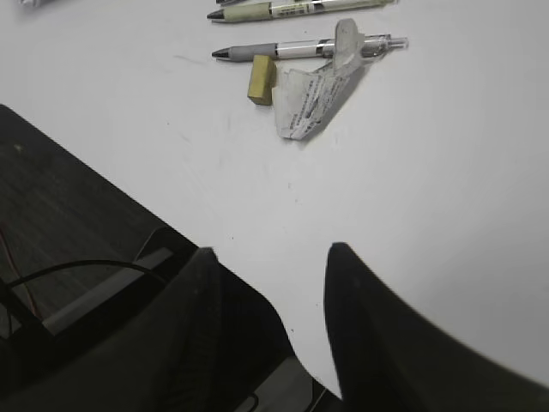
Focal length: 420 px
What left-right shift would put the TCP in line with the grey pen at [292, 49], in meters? right 0.019 m
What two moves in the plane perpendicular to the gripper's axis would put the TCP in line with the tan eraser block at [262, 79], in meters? left 0.004 m and up 0.021 m
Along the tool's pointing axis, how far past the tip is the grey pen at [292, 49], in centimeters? roughly 22.7 cm
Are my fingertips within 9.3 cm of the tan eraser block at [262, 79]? nope
